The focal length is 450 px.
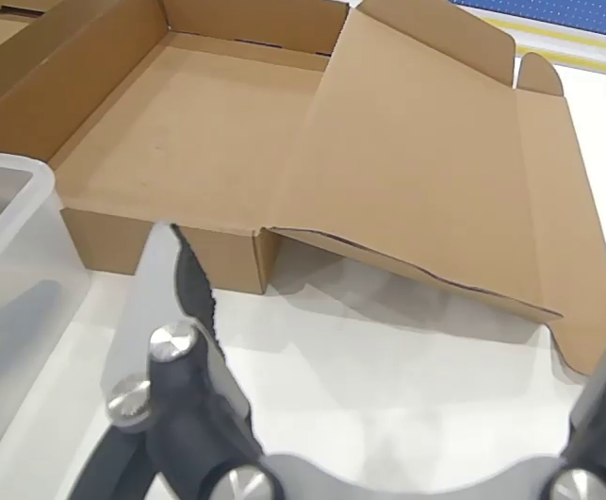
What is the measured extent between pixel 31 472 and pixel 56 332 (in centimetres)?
7.7

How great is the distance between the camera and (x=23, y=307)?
0.276m

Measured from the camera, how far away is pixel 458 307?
1.031 ft

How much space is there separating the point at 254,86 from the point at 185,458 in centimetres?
44.5

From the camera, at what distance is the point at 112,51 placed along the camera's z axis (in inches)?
18.06

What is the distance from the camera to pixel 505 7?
2.051 meters

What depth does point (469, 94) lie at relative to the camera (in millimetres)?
425

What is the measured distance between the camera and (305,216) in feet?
0.933

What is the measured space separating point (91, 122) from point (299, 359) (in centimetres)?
29.5

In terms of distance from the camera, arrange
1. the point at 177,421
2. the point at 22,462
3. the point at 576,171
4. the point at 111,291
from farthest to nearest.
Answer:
the point at 576,171 → the point at 111,291 → the point at 22,462 → the point at 177,421

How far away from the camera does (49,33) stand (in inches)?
17.78

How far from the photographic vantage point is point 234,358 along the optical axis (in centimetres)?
30.5

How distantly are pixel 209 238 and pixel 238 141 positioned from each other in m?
0.161

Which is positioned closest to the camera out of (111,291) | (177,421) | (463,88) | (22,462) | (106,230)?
(177,421)

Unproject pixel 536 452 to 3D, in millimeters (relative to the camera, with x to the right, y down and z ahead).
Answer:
(137, 123, 255)

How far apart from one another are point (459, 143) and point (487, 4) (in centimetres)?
222.1

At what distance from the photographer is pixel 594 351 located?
276 mm

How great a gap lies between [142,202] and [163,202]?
0.050 ft

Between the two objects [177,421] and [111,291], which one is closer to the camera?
[177,421]

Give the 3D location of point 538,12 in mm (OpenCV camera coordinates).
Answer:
(1188, -1224, 2013)

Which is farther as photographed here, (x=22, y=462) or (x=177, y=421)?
(x=22, y=462)

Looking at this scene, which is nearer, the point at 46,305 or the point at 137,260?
the point at 46,305

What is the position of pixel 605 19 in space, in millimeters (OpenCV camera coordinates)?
(1518, -1177, 1907)
